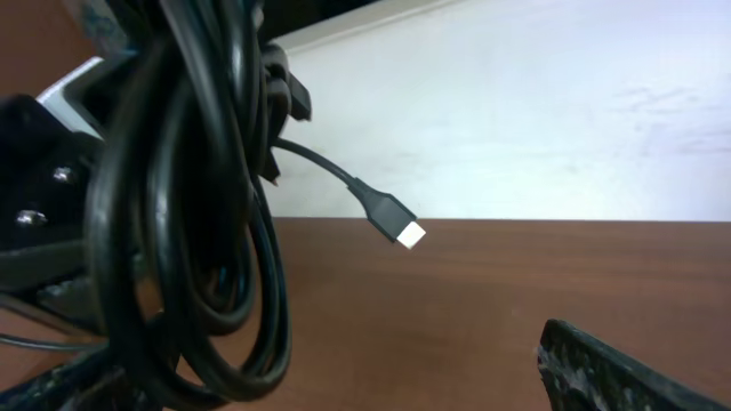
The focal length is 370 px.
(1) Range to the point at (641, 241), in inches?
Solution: Approximately 20.4in.
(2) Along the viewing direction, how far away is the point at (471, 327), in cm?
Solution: Approximately 50.1cm.
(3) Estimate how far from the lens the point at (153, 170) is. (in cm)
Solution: Approximately 7.4cm.
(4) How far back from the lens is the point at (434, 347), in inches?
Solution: Approximately 19.5in.
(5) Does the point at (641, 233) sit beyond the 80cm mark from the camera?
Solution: Nope.
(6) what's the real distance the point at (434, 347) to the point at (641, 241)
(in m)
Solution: Approximately 0.329m.
